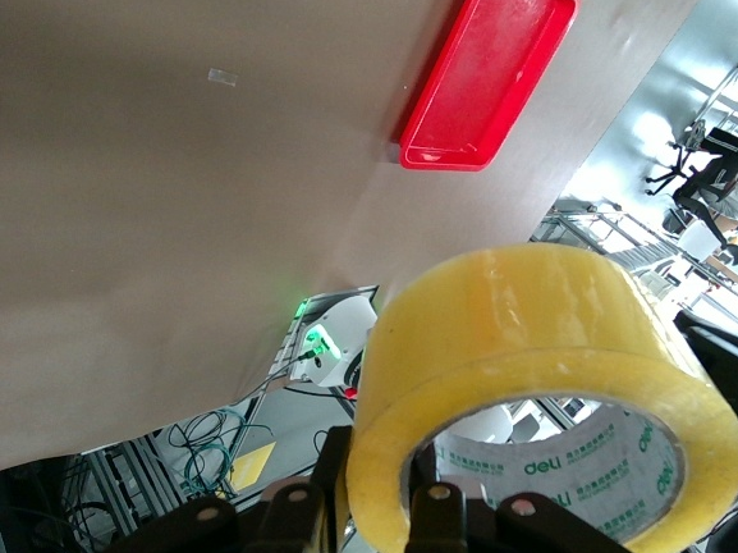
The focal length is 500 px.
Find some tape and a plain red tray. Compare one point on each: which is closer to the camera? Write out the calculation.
Tape: at (502, 325), depth ≈ 11.8 cm
Plain red tray: at (518, 12), depth ≈ 77.0 cm
Depths: 11.8 < 77.0
Answer: tape
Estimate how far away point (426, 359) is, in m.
0.120
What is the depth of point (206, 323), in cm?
77.1
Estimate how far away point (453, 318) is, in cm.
12.6
